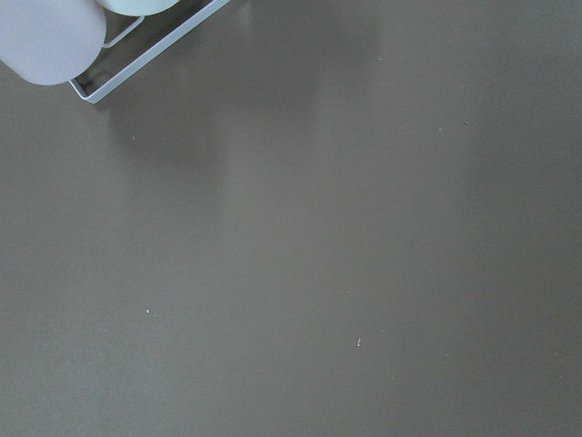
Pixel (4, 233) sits 15 inches from the camera.
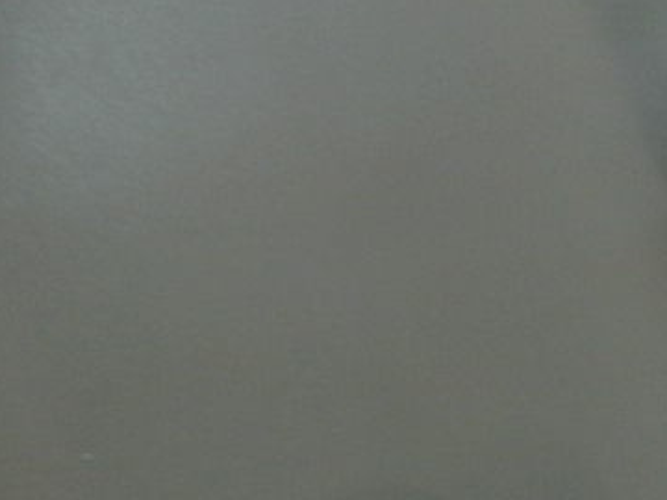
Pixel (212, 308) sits 14 inches from the camera.
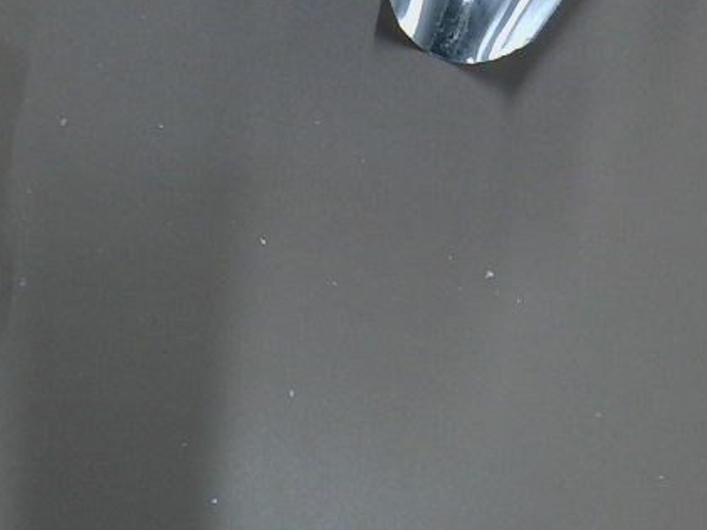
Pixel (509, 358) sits 14 inches from the camera.
